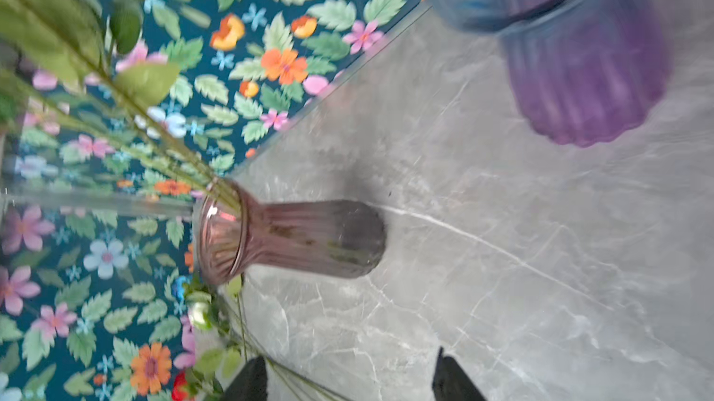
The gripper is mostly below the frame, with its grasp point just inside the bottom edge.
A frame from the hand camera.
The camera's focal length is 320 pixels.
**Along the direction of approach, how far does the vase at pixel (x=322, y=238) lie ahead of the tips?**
24.3 centimeters

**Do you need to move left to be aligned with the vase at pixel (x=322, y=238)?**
yes

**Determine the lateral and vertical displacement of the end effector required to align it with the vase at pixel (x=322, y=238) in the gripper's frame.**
left by 2.4 centimeters, down by 11.7 centimeters

